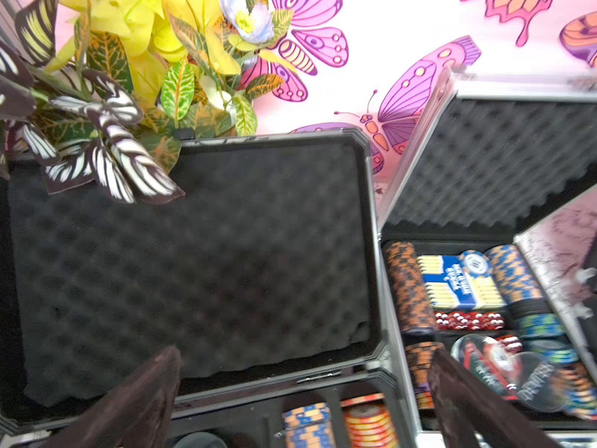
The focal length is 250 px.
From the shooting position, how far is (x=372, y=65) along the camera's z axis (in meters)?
0.344

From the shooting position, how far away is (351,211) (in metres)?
0.250

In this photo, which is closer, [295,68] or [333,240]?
[333,240]

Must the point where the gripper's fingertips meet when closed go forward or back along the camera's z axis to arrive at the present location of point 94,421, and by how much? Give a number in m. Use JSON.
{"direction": "back", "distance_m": 0.032}

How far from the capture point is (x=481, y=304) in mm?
303

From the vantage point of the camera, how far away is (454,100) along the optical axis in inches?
7.31

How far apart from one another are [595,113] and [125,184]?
36.3 centimetres

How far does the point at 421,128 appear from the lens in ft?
0.731

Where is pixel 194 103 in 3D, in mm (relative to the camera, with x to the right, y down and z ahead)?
(-98, -107, 239)

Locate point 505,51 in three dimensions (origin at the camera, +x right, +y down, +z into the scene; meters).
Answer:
(0.283, -0.221, 0.332)

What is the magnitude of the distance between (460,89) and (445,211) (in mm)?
168

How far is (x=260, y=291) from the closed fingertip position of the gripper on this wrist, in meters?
0.149

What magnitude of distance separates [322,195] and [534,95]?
6.89 inches

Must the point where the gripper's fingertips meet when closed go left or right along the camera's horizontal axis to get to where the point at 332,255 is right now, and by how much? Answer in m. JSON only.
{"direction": "right", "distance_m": 0.032}

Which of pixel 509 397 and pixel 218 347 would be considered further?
pixel 509 397

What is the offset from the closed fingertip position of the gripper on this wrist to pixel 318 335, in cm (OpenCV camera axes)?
(1.8, 5.5, 15.5)

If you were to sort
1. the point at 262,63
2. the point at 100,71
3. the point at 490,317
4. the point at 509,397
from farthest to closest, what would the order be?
1. the point at 262,63
2. the point at 490,317
3. the point at 509,397
4. the point at 100,71

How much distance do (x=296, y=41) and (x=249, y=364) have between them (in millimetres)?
357

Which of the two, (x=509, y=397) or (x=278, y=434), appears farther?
(x=509, y=397)

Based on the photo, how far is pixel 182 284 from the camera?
9.15 inches

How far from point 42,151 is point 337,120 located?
1.138ft

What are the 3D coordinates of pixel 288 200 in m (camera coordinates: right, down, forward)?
(-0.009, -0.022, 0.241)

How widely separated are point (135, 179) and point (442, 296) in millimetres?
336

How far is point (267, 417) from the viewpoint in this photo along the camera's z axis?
0.717 ft

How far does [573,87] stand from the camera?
0.175m

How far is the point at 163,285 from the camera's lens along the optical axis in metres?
0.230

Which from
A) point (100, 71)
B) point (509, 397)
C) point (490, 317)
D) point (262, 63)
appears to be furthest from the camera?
point (262, 63)
